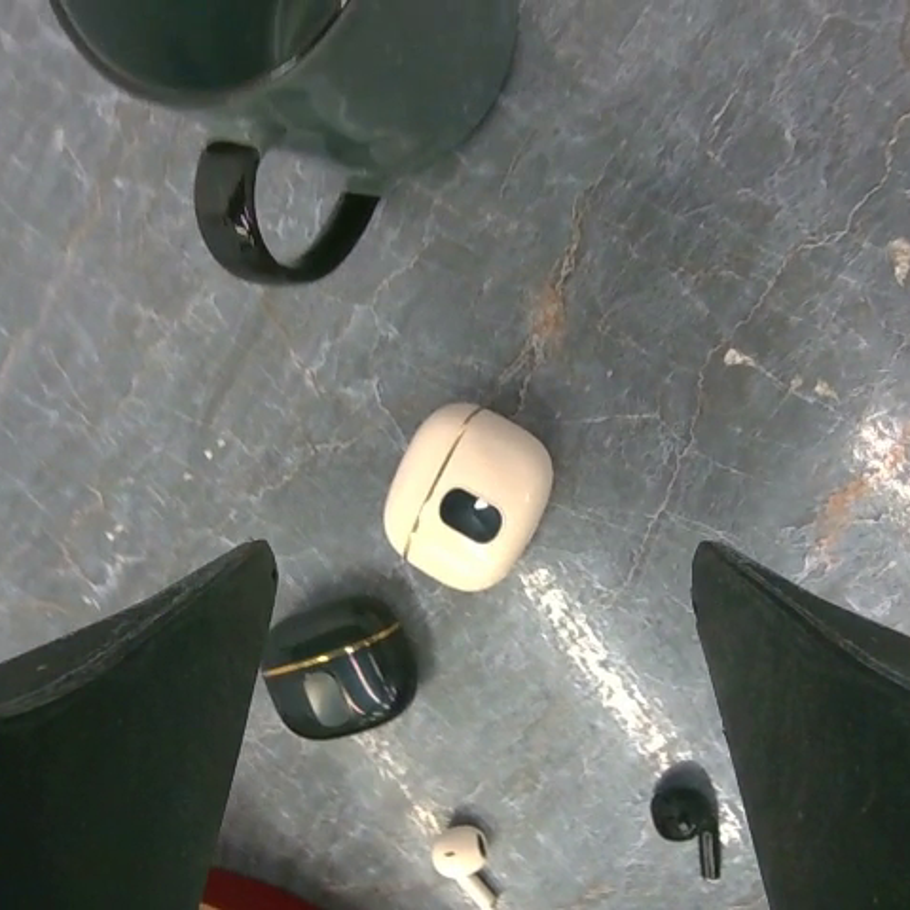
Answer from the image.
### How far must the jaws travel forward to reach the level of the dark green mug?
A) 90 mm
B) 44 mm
A

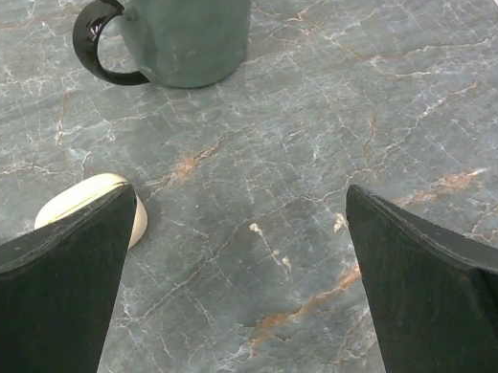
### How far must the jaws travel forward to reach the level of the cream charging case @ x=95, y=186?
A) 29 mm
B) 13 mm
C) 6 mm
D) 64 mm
A

